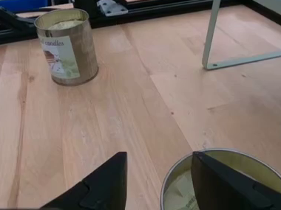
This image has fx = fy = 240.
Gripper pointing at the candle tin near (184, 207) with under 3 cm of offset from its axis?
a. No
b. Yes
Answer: a
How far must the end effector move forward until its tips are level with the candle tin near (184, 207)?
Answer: 2.1 cm
